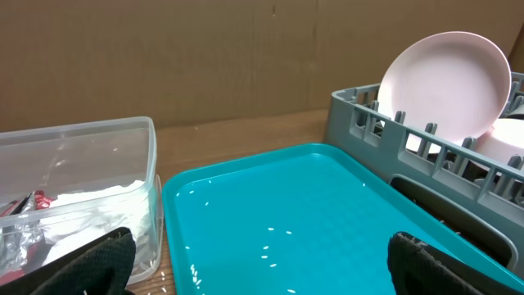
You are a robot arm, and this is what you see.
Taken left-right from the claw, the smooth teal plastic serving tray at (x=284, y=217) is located 2.8 cm right.
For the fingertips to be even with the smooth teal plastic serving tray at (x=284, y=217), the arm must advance 19.7 cm.
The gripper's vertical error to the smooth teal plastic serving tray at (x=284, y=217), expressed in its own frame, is 15.8 cm down.
